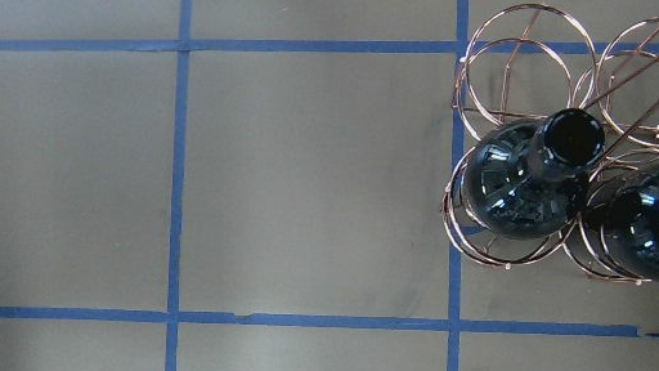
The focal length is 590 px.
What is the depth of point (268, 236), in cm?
51.4
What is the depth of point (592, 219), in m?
0.393
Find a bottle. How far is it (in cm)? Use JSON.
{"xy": [523, 186], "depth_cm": 32.2}
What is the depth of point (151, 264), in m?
0.520
